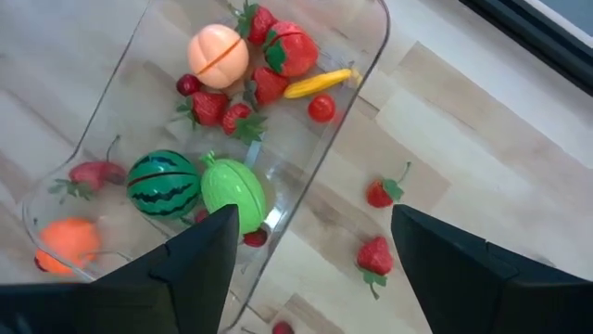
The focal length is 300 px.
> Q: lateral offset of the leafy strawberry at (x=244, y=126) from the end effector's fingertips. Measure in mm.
Roughly 58 millimetres left.
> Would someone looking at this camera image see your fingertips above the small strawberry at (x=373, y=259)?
Yes.
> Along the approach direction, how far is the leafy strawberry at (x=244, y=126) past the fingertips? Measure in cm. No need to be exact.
Roughly 18 centimetres ahead of the tips.
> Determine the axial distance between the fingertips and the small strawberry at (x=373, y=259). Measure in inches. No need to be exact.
Roughly 5 inches.
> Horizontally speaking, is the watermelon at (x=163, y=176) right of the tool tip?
no
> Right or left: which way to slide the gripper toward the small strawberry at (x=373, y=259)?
Confirmed: right.
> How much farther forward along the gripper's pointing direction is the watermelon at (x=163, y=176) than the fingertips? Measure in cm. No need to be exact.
13 centimetres or so.
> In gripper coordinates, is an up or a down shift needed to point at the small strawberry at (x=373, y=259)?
You'd move down.
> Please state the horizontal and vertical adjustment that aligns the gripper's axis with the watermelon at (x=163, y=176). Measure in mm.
It's 118 millimetres left and 39 millimetres down in the gripper's frame.
